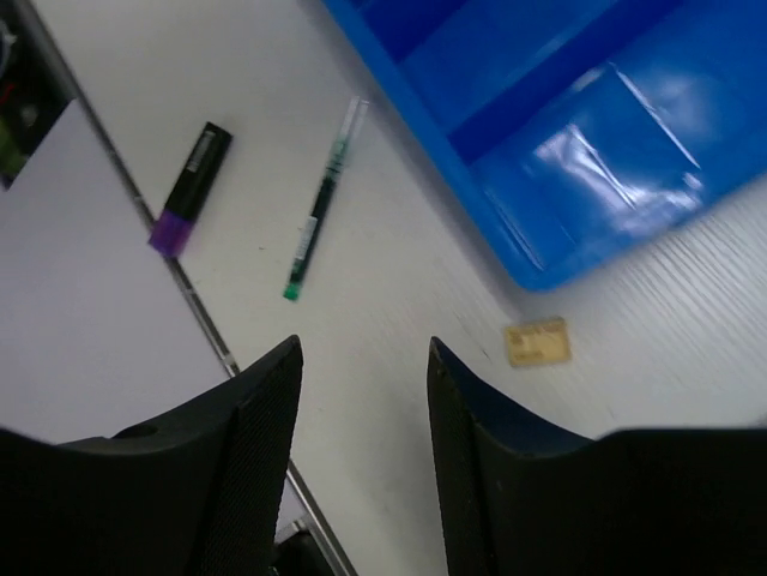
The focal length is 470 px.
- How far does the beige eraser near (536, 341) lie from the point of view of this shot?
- 10.0 inches
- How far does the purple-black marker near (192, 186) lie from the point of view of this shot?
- 13.7 inches
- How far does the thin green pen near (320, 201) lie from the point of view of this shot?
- 12.3 inches
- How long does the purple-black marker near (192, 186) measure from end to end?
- 4.1 inches
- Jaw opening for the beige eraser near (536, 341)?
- 1.3 inches
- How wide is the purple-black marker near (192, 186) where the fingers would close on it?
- 1.0 inches
